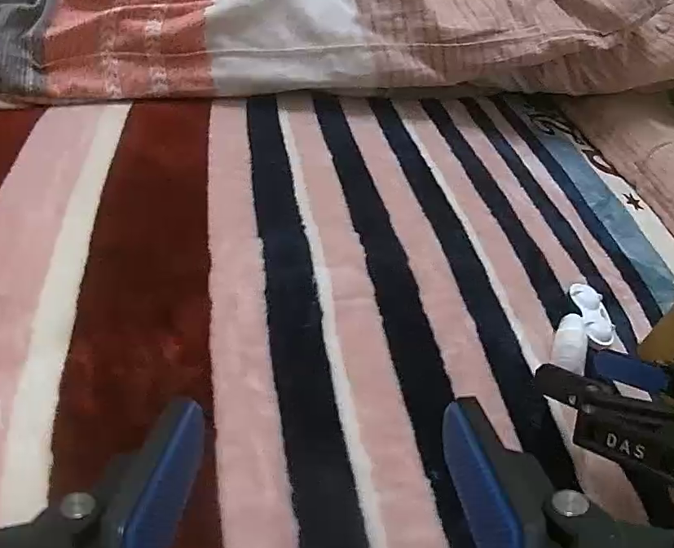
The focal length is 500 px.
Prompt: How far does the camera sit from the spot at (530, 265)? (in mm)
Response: 383

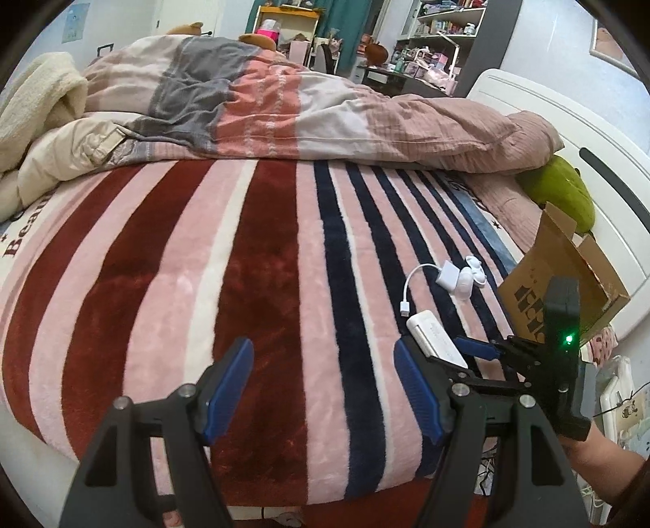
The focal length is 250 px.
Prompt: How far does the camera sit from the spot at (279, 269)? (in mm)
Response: 253

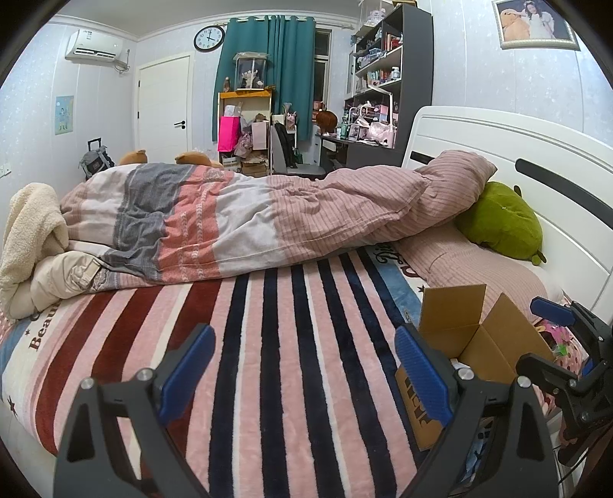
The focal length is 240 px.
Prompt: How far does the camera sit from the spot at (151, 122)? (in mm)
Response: 2209

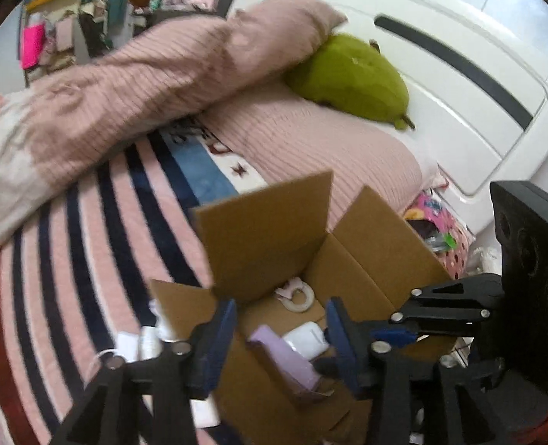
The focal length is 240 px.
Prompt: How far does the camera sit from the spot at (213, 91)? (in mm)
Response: 422

